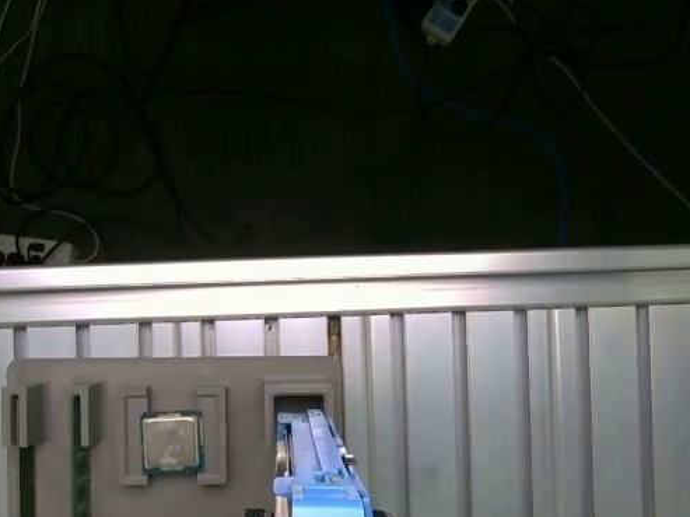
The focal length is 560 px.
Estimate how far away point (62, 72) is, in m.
1.190
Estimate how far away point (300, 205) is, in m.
1.194
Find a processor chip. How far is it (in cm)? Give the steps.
Position in the image: (172, 444)
Edges: (171, 412), (171, 471)
Apparent size = 471 - 412 = 59 px
True size ~ 3.5 cm
Depth = focal length * true size / apparent size = 560 * 3.5 / 59 = 33.2 cm
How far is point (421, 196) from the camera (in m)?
1.199
